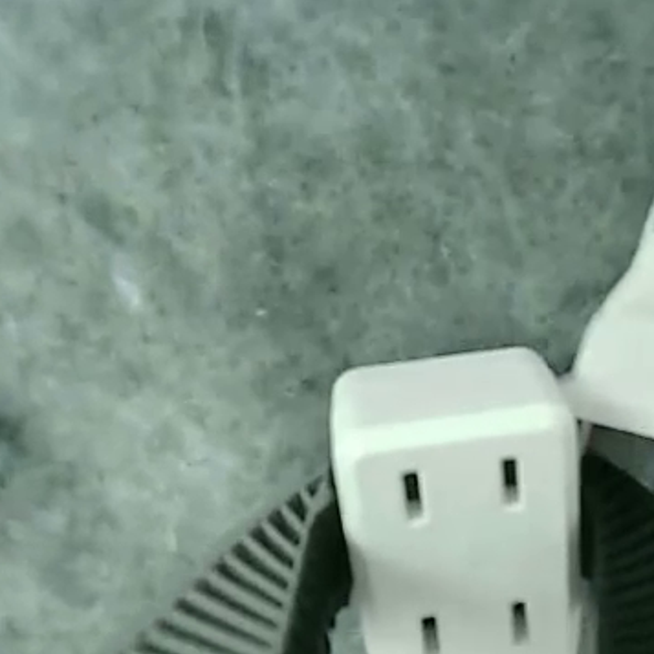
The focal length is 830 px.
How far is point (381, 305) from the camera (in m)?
0.132
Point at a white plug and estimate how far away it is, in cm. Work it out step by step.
Pixel: (453, 447)
Edge pixels: (350, 554), (577, 525)
Apparent size = √((577 − 350)² + (554 − 525)²) = 229 px
True size ≈ 2.9 cm
Distance from the camera = focal length × true size ÷ apparent size = 830 × 2.9 ÷ 229 = 10.5 cm
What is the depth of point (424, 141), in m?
0.123
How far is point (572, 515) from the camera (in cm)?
10.6
